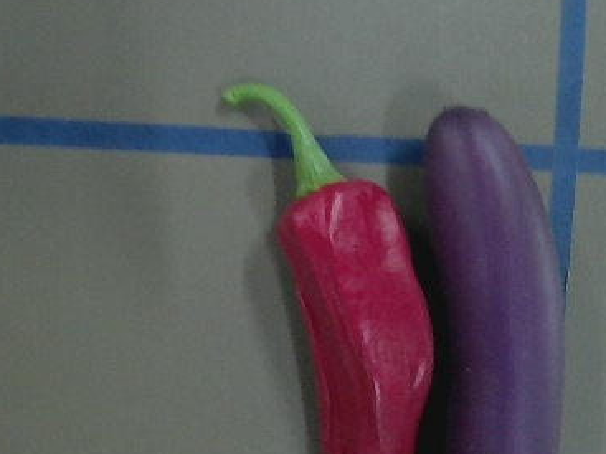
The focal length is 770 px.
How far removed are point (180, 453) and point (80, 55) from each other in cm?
15.4

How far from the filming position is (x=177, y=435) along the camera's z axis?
289 millimetres

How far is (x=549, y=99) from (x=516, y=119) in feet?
0.051

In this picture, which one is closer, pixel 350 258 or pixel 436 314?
pixel 350 258

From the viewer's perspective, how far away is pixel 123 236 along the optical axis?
28.5 cm

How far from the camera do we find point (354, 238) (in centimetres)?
27.1

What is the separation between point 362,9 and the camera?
30.1 centimetres

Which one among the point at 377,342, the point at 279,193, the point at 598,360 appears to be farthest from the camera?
the point at 598,360

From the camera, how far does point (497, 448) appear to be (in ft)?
0.896

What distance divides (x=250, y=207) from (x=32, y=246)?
0.083 metres

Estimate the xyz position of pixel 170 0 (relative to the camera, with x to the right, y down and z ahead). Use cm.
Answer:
(-4.9, -8.3, 28.8)

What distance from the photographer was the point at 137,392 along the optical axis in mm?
286

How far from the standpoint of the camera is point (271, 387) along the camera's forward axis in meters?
0.294

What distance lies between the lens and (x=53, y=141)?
27.9cm

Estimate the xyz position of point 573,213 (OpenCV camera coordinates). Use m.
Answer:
(0.108, -0.005, 0.316)

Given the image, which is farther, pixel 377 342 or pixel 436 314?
pixel 436 314

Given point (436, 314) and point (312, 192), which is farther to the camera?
point (436, 314)

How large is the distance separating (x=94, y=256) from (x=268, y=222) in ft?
0.219

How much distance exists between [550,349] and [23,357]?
0.192 meters

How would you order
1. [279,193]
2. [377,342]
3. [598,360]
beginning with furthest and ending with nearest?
[598,360] > [279,193] > [377,342]

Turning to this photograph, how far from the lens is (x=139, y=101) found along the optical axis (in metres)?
0.286

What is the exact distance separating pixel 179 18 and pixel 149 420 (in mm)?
151

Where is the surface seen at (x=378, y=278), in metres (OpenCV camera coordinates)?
(0.027, 0.018, 0.271)
